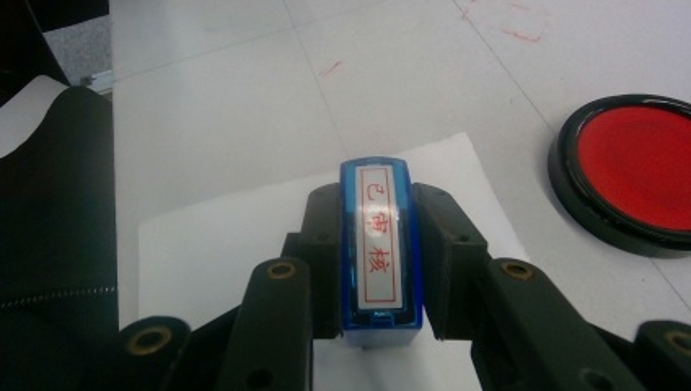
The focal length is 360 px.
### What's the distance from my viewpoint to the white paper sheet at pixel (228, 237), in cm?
roughly 14.9 cm

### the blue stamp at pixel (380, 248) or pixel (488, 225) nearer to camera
the blue stamp at pixel (380, 248)

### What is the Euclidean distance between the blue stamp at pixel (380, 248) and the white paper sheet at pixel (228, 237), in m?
roughly 0.087 m

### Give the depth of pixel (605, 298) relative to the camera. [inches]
roughly 5.0 in

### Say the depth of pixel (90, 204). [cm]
roughly 19.1 cm

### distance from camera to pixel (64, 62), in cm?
roughly 123.0 cm

